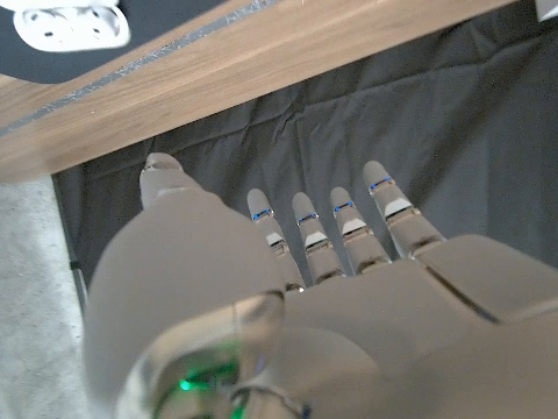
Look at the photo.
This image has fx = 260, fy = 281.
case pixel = (71, 18)
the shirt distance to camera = not visible
